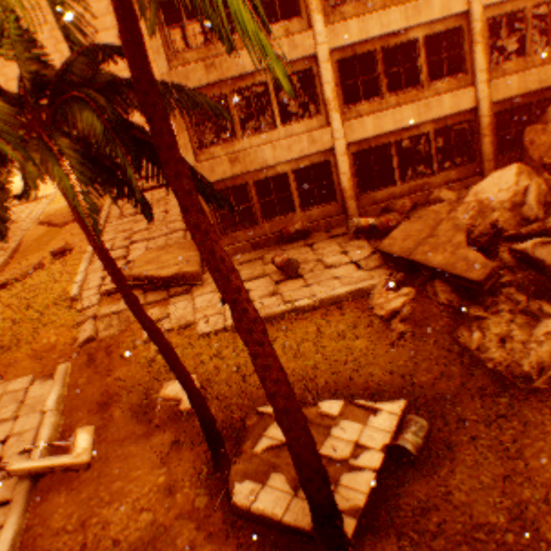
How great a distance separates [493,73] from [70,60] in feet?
51.9

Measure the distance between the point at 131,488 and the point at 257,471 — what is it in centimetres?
301

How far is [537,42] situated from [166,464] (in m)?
24.2

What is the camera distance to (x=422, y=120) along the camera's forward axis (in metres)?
20.1

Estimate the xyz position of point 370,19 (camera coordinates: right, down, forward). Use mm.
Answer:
(2863, -7963, 18671)

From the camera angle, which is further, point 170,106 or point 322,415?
point 322,415

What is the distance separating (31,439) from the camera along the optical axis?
1406cm

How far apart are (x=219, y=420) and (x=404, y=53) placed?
802 inches

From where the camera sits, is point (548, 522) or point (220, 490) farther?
point (220, 490)

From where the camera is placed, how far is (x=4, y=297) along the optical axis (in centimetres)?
2108

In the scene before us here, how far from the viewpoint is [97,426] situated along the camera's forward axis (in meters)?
14.4

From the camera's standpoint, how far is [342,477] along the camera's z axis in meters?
10.1

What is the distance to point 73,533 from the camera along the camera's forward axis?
10911 millimetres

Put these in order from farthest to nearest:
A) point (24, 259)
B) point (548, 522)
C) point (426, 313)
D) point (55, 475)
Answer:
1. point (24, 259)
2. point (426, 313)
3. point (55, 475)
4. point (548, 522)

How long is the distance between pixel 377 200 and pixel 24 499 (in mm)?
14676

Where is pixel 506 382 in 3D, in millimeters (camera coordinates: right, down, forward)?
(4389, 2081, 11463)

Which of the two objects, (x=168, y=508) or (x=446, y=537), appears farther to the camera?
(x=168, y=508)

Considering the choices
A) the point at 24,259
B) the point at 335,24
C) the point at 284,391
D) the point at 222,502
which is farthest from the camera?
the point at 24,259

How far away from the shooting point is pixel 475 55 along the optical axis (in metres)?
19.6

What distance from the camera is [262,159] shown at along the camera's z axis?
19.6 meters

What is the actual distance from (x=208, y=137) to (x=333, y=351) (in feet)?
46.0

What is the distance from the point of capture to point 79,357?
686 inches

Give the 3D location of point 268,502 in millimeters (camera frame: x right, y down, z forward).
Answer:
(-153, 3797, 9585)
